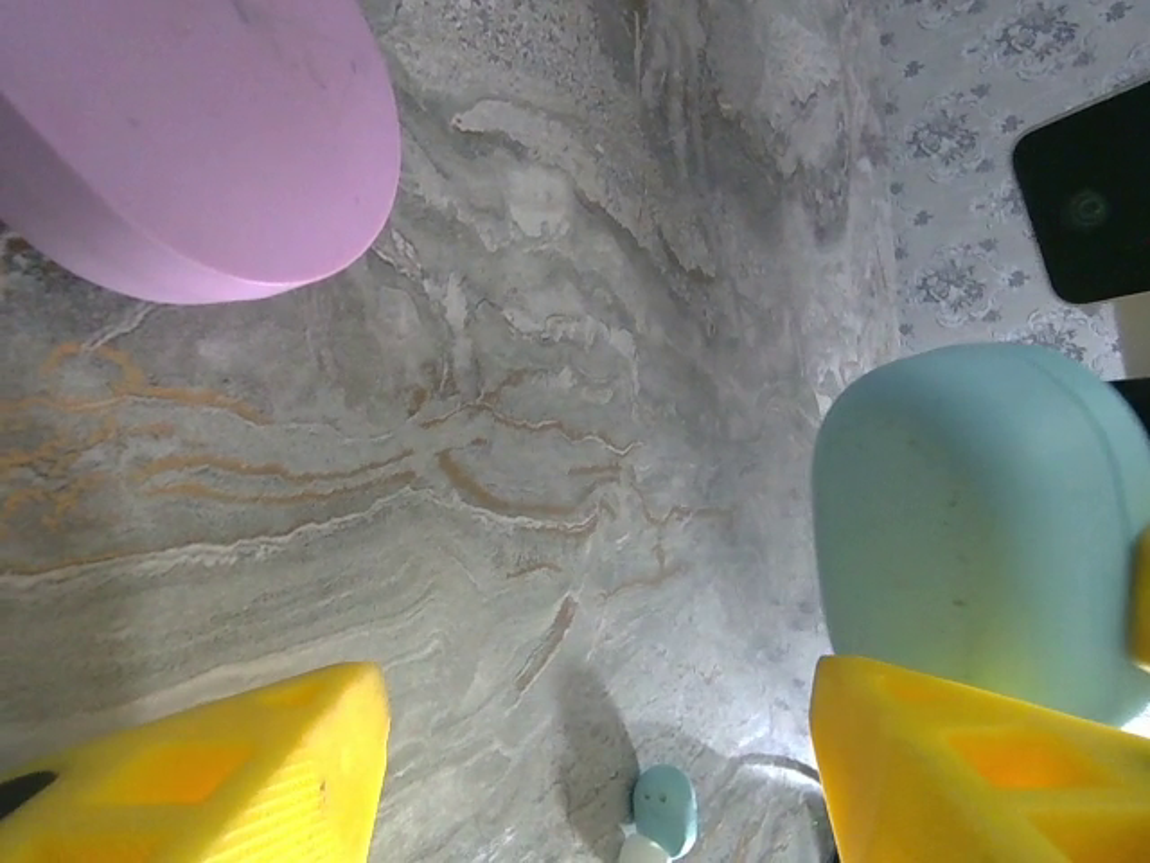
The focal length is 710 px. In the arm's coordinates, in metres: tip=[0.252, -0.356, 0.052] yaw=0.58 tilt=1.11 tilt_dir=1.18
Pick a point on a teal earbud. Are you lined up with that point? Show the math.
Teal earbud: at (665, 809)
Going straight down, the gripper lands at: (395, 662)
Gap right in the picture ≈ 0.077 m
Gap up in the picture ≈ -0.049 m
Picture right, in the arm's axes = (cos(yaw), sin(yaw)) = (cos(0.58), sin(0.58)) = (0.836, 0.548)
Picture up, in the arm's axes = (-sin(yaw), cos(yaw)) = (-0.548, 0.836)
Move = gap right · picture right + gap up · picture up = 0.077 · (0.836, 0.548) + (-0.049) · (-0.548, 0.836) = (0.091, 0.001) m
New position = tip + move = (0.252, -0.356) + (0.091, 0.001) = (0.343, -0.355) m
Distance to move = √(0.091² + 0.001²) = 0.091 m
Lined up (within 0.02 m)? 0.091 ≥ 0.02, so no
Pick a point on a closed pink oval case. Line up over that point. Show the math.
Closed pink oval case: at (198, 144)
Going straight down, the gripper lands at: (395, 662)
Gap right in the picture ≈ -0.050 m
Gap up in the picture ≈ 0.058 m
Picture right, in the arm's axes = (cos(yaw), sin(yaw)) = (cos(0.58), sin(0.58)) = (0.836, 0.548)
Picture up, in the arm's axes = (-sin(yaw), cos(yaw)) = (-0.548, 0.836)
Move = gap right · picture right + gap up · picture up = -0.050 · (0.836, 0.548) + 0.058 · (-0.548, 0.836) = (-0.074, 0.021) m
New position = tip + move = (0.252, -0.356) + (-0.074, 0.021) = (0.178, -0.335) m
Distance to move = √((-0.074)² + 0.021²) = 0.077 m
Lined up before moving (within 0.02 m)? 0.077 ≥ 0.02, so no
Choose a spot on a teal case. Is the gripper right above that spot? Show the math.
Teal case: at (971, 522)
Going straight down, the gripper lands at: (395, 662)
Gap right in the picture ≈ 0.014 m
Gap up in the picture ≈ 0.023 m
Picture right, in the arm's axes = (cos(yaw), sin(yaw)) = (cos(0.58), sin(0.58)) = (0.836, 0.548)
Picture up, in the arm's axes = (-sin(yaw), cos(yaw)) = (-0.548, 0.836)
Move = gap right · picture right + gap up · picture up = 0.014 · (0.836, 0.548) + 0.023 · (-0.548, 0.836) = (-0.001, 0.027) m
New position = tip + move = (0.252, -0.356) + (-0.001, 0.027) = (0.251, -0.329) m
Distance to move = √((-0.001)² + 0.027²) = 0.027 m
Lined up (within 0.02 m)? 0.027 ≥ 0.02, so no
